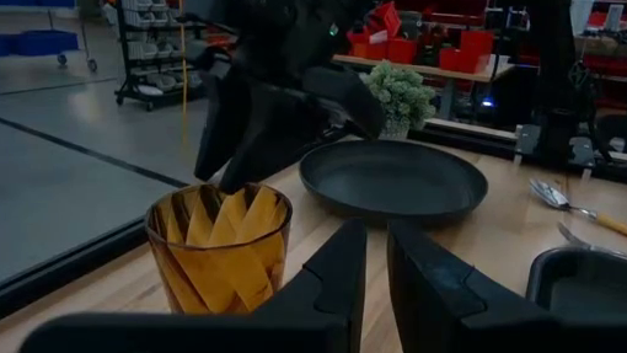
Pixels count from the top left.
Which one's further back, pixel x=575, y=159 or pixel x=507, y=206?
Pixel x=575, y=159.

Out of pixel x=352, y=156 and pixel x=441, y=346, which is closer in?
Pixel x=441, y=346.

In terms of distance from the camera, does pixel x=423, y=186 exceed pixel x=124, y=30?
No.

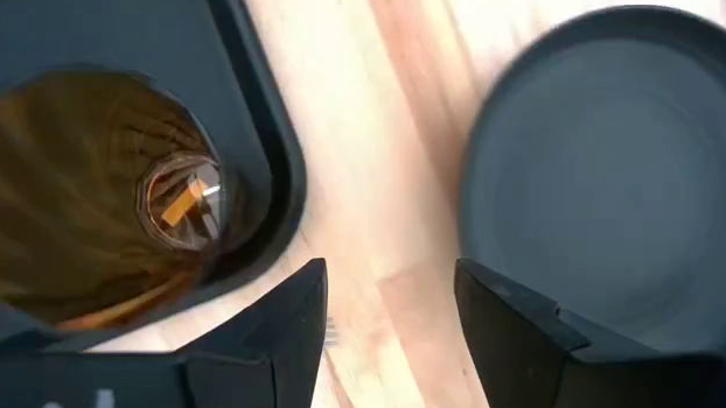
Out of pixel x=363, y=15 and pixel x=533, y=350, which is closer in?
Pixel x=533, y=350.

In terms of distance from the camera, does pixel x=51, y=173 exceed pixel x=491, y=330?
Yes.

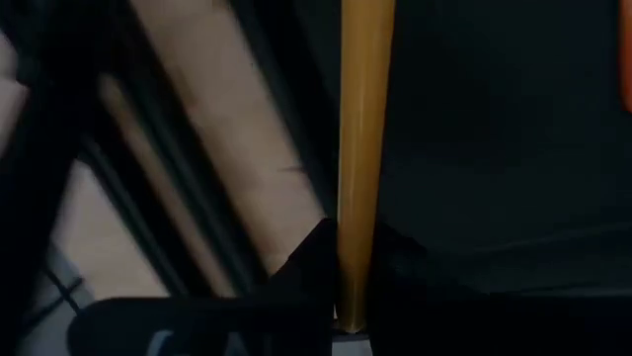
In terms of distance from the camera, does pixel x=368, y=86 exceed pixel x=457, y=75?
No.

